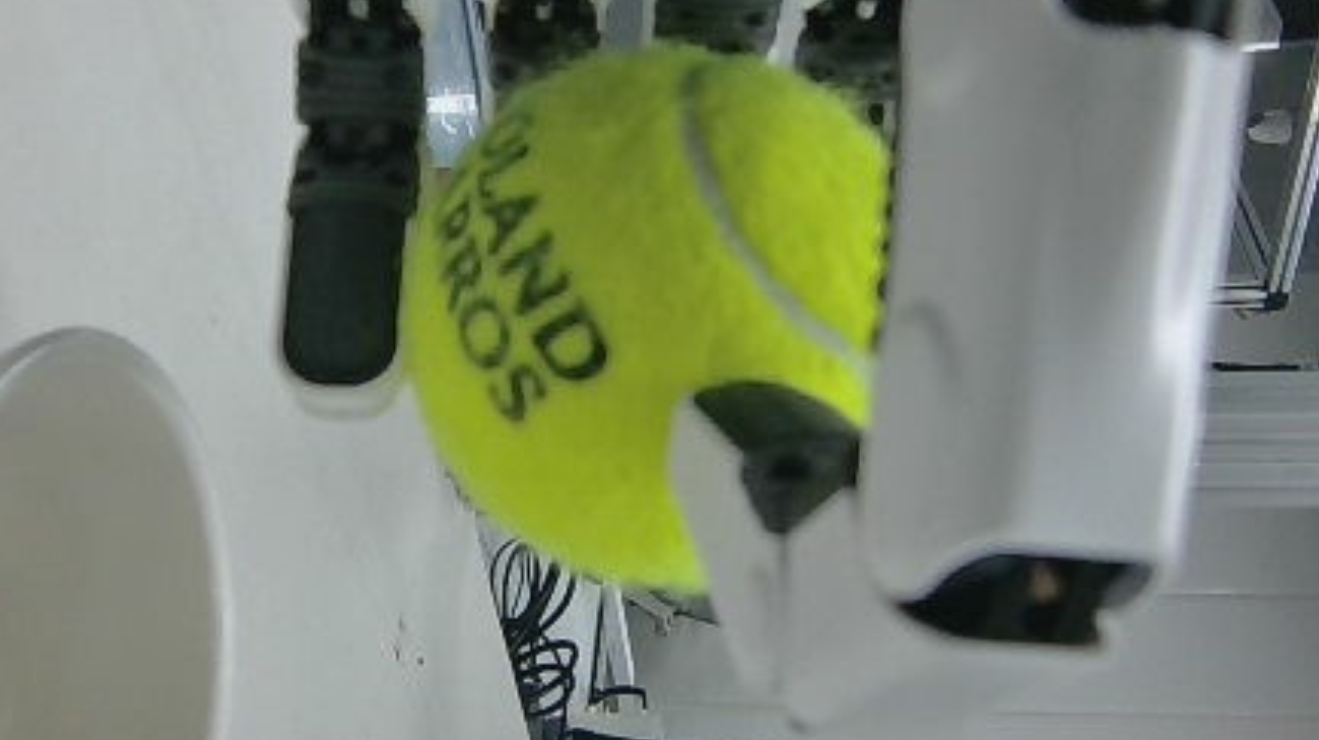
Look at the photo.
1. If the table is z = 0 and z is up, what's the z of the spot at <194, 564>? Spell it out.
eight centimetres
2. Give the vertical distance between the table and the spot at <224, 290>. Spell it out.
zero centimetres
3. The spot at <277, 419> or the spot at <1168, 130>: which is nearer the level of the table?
the spot at <277, 419>
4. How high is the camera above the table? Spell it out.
nineteen centimetres
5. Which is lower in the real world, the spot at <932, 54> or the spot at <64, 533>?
the spot at <64, 533>
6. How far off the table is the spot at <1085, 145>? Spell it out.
twenty-one centimetres
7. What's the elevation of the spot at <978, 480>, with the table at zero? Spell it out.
twenty centimetres
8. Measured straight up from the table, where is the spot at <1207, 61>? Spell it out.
twenty-one centimetres
